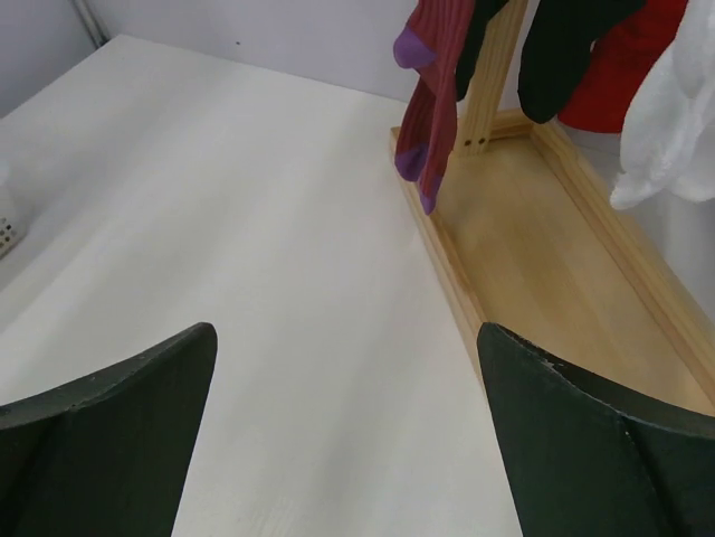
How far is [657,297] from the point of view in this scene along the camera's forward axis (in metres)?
0.481

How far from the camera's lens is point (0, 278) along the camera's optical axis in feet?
1.788

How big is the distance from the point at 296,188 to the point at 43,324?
35.4 cm

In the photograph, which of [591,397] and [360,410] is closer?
[591,397]

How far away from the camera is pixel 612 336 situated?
1.570 ft

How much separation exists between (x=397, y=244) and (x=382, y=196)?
3.39 inches

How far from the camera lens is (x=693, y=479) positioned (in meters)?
0.059

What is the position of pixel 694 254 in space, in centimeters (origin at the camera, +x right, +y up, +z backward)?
(42.3, 2.2, -54.3)

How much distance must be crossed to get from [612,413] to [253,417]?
0.415m

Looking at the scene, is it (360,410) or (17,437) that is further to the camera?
(360,410)

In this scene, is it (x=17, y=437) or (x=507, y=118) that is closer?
(x=17, y=437)

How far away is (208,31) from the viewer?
0.786 m

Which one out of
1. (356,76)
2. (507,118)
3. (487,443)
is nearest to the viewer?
(487,443)

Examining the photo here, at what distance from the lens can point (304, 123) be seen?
2.315ft

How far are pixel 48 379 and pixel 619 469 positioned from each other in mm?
553

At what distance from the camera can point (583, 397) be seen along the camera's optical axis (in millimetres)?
85

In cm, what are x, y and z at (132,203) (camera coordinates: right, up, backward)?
(-31.8, 9.7, -61.3)

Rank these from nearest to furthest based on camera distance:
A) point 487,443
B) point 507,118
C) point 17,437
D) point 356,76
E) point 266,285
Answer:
point 17,437
point 487,443
point 266,285
point 507,118
point 356,76

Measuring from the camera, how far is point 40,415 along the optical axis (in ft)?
0.225

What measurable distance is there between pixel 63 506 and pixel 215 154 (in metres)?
0.657

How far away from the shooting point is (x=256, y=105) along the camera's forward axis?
73.5 centimetres

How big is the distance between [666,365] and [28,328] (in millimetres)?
713

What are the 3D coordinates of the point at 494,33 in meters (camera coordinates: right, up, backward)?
(0.157, 0.274, -0.497)
